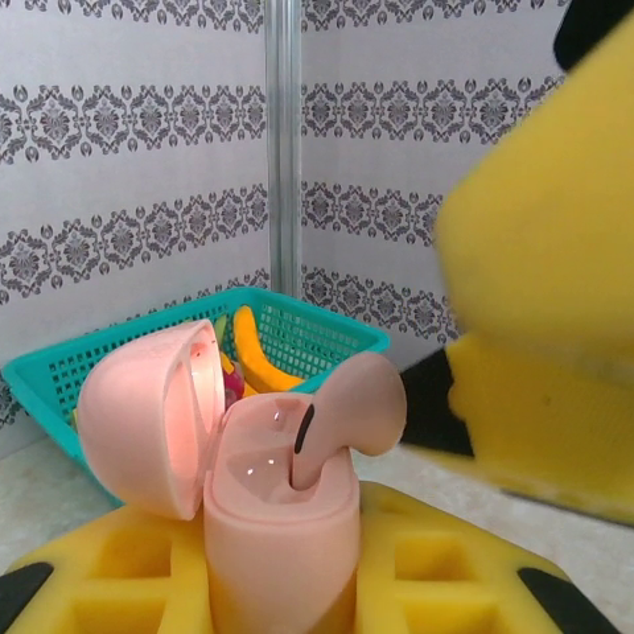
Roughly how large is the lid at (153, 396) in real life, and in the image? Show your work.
Real size ≈ 2.7 cm
Opposite edges: (126, 502), (171, 327)
Size in the image = sqrt((171 - 126)^2 + (502 - 327)^2) = 181 px
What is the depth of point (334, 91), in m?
0.70
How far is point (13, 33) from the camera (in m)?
0.47
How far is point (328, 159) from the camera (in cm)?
74.4
